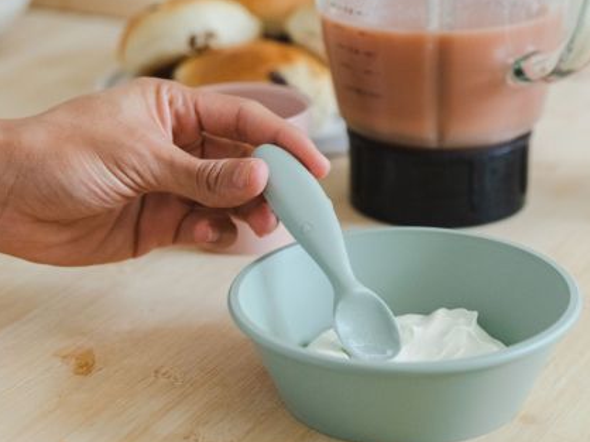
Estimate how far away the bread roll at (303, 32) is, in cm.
110.7
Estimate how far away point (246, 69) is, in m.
1.047
